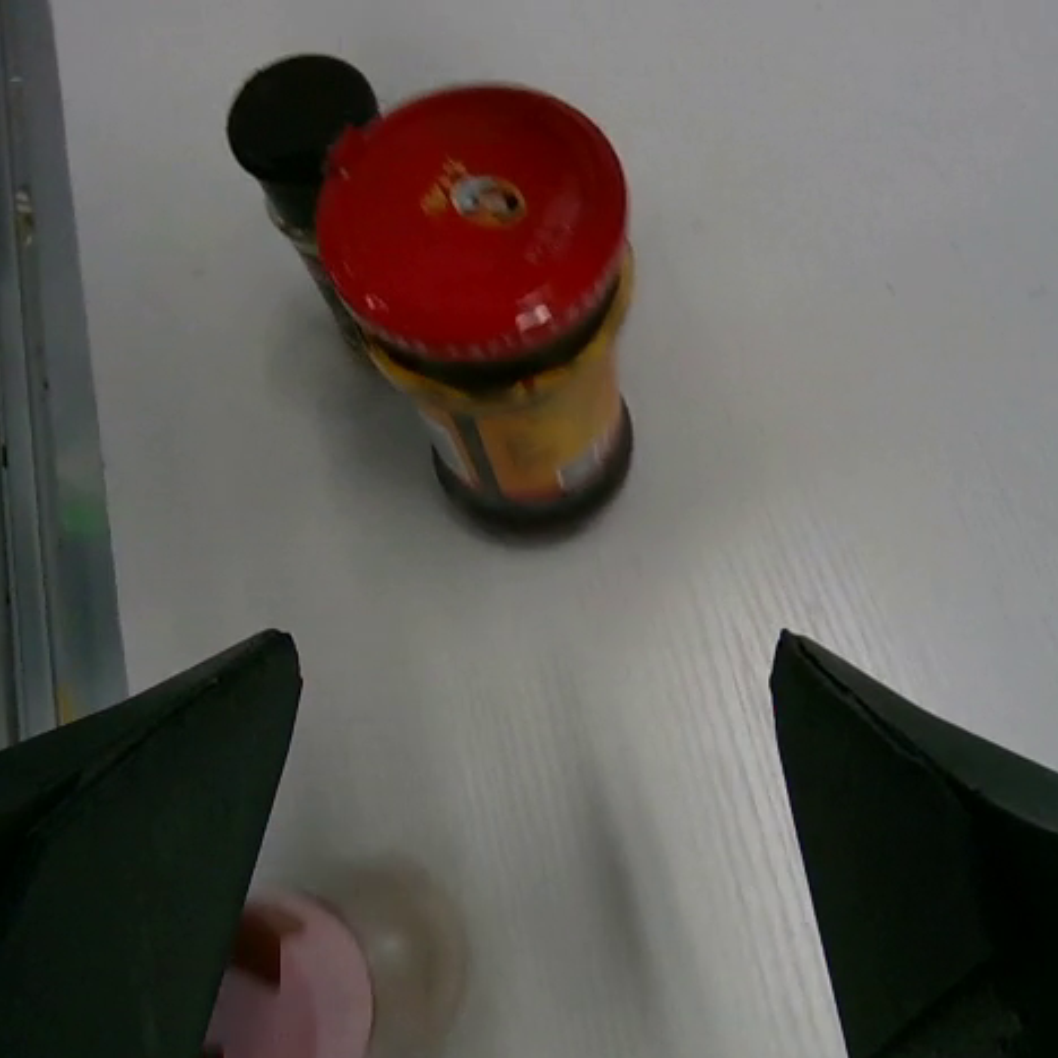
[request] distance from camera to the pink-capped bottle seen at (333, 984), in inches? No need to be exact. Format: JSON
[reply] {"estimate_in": 7}
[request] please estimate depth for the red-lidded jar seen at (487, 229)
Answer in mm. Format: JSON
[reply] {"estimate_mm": 181}
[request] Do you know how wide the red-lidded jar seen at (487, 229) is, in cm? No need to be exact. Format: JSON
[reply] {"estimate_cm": 6}
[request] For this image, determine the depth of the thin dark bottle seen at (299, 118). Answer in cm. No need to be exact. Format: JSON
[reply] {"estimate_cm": 23}
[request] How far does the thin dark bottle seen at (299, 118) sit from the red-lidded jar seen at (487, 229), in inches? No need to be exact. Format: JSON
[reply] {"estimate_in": 3}
